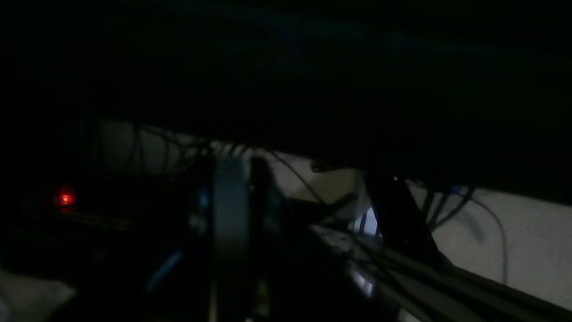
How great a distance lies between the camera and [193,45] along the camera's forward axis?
0.369 ft

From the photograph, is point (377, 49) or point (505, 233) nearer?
point (377, 49)

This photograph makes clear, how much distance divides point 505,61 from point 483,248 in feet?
2.789

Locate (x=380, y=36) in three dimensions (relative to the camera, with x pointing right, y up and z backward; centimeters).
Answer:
(2.2, 2.9, -11.5)

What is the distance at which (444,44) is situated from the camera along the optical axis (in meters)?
0.116

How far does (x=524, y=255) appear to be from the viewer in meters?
0.892

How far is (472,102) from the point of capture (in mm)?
120

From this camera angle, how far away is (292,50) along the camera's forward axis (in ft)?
0.376

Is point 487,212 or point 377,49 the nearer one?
point 377,49

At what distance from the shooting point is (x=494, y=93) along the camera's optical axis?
4.69 inches

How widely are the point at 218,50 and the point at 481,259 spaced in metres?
0.885

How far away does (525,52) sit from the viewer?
11.7 centimetres

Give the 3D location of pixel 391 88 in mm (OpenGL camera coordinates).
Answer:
(25, 18, -119)

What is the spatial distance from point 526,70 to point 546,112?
1.2cm

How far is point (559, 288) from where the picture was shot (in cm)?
89.5

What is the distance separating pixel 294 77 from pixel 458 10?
41 millimetres

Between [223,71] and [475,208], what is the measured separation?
862 millimetres

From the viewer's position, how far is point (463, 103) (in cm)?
12.0

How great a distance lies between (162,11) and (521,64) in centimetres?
8.6

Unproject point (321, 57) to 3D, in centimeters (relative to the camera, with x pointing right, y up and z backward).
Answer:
(0.8, 2.5, -11.6)
